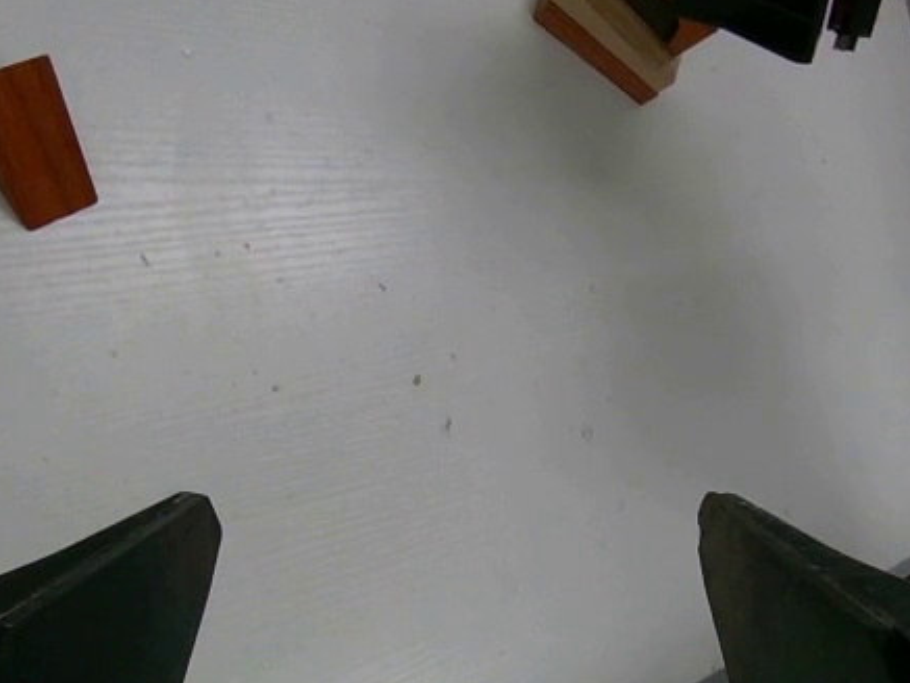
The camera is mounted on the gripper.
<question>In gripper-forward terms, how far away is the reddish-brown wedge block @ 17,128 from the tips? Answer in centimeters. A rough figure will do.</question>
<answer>Looks like 17 centimeters.</answer>
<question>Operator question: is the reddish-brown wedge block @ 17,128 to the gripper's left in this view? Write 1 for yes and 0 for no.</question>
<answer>1</answer>
